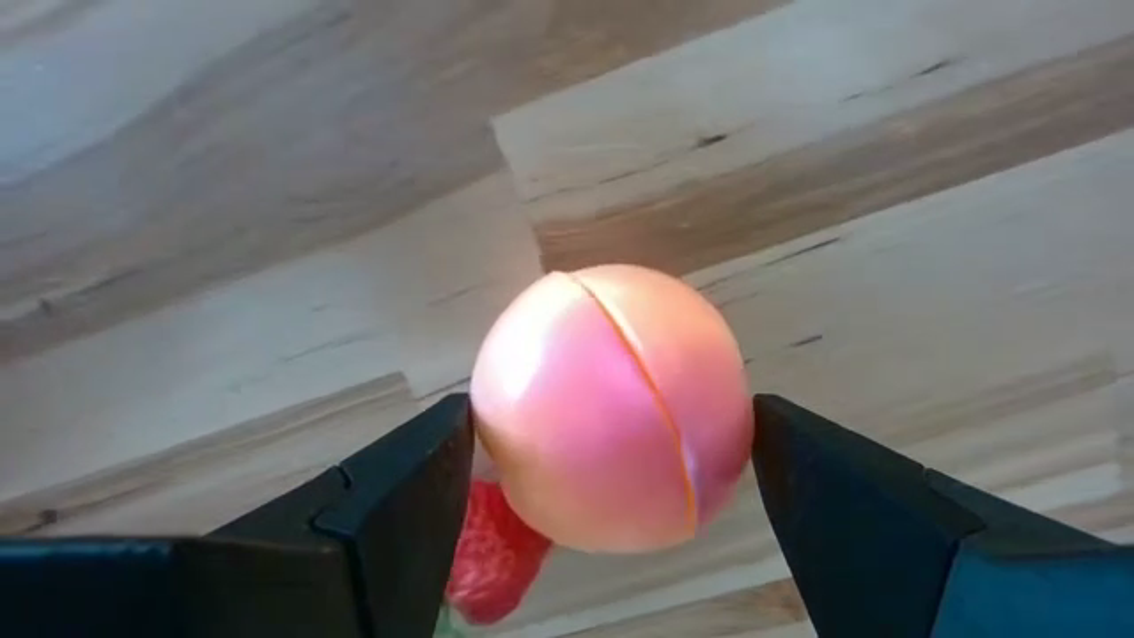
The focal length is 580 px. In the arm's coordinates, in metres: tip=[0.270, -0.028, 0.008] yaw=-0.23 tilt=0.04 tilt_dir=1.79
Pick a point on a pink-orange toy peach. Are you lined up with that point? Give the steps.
Pink-orange toy peach: pixel (610, 431)
Going straight down, the gripper lands at: (624, 424)
Gap right in the image ≈ -0.004 m
Gap up in the image ≈ 0.007 m
Image right, in the arm's axes = (cos(yaw), sin(yaw)) = (cos(-0.23), sin(-0.23)) = (0.974, -0.228)
Image up, in the arm's axes = (-sin(yaw), cos(yaw)) = (0.228, 0.974)
Move = gap right × image right + gap up × image up = -0.004 × (0.974, -0.228) + 0.007 × (0.228, 0.974) = (-0.002, 0.008) m
New position = tip + move = (0.270, -0.028) + (-0.002, 0.008) = (0.268, -0.020) m
Length of the move = √((-0.002)² + 0.008²) = 0.008 m
Lined up (within 0.02 m)? 0.008 < 0.02, so yes
